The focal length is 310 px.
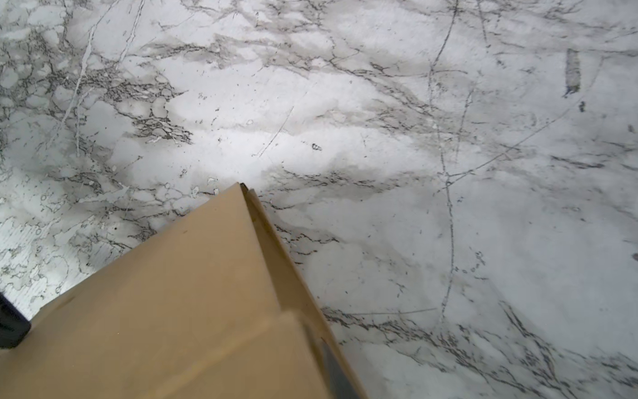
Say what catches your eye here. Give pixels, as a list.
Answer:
- cardboard (150, 349)

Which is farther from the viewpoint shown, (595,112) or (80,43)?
(80,43)

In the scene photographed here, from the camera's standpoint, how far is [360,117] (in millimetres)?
269

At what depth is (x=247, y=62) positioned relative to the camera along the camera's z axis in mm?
295

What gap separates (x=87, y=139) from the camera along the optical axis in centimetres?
26.7

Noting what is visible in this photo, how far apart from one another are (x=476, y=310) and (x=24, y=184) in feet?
1.283

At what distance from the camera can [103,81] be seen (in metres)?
0.293

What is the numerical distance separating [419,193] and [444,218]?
0.077 ft

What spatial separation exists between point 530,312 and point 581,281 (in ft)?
0.125

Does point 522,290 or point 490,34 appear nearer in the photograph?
point 522,290

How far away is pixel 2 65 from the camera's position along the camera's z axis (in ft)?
1.006

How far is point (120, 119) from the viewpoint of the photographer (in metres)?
0.275

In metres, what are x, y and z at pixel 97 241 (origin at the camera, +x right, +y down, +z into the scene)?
(-0.188, 0.033, 0.231)

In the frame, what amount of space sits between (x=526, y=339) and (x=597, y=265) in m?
0.066

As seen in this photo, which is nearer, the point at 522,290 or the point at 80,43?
the point at 522,290

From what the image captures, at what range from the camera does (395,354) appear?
20.6cm

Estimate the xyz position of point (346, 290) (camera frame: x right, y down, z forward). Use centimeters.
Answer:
(1.7, 5.8, 21.9)

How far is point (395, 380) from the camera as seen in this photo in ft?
0.659
